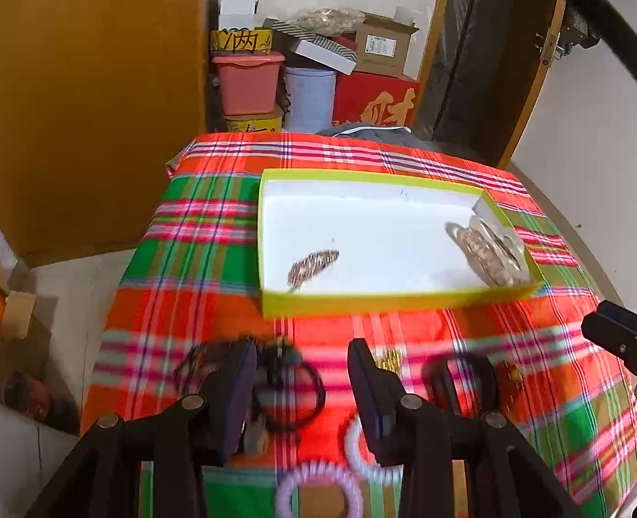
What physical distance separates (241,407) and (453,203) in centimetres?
34.0

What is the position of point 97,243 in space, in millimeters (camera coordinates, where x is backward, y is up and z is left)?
(-751, 58, 717)

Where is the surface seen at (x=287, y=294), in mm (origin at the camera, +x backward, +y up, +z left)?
(-185, -23, 20)

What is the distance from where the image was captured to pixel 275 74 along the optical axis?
2.575 feet

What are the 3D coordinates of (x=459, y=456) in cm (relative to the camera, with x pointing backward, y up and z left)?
(-6.3, -5.6, -4.2)

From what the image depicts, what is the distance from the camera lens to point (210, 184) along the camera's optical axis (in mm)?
304

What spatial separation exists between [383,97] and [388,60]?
16.5 cm

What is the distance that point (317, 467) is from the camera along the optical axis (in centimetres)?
13.9

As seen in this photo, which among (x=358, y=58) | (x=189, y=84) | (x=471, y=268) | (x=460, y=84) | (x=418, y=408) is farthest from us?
(x=460, y=84)

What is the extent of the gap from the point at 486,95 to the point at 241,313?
2.164 metres

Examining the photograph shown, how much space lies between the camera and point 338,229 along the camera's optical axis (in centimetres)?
27.7

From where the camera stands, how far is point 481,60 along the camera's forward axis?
1331 millimetres

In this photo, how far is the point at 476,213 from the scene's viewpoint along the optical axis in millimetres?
341

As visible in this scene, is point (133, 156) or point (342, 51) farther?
point (342, 51)

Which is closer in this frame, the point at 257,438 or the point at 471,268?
the point at 257,438

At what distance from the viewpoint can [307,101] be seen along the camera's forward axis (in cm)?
91.2

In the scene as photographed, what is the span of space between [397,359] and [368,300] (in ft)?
0.161

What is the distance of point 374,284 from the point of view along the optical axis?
23.9 centimetres

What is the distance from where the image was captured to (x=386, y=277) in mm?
246

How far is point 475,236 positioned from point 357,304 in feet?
0.514

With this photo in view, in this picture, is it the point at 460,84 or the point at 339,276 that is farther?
the point at 460,84

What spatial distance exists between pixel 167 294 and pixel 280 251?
0.101m

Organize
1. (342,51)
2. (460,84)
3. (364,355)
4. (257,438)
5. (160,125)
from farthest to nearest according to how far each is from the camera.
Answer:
(460,84) → (342,51) → (160,125) → (257,438) → (364,355)
